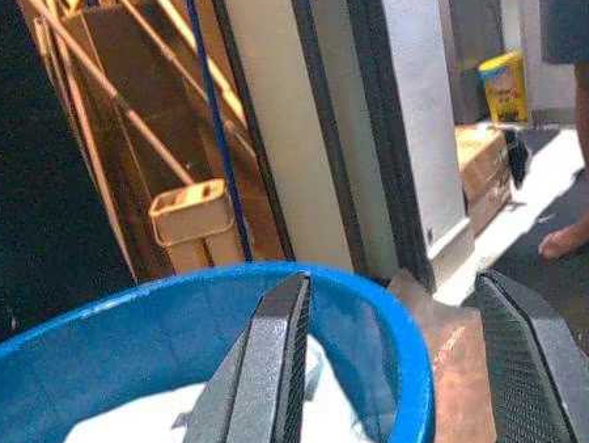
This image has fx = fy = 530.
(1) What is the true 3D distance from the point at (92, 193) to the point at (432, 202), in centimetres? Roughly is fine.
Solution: 85 cm
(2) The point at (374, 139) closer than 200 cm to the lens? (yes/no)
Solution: yes
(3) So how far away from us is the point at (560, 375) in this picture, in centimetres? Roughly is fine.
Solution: 7 cm
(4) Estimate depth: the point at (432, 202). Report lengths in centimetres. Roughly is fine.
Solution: 116 cm
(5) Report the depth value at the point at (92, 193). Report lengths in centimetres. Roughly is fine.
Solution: 44 cm
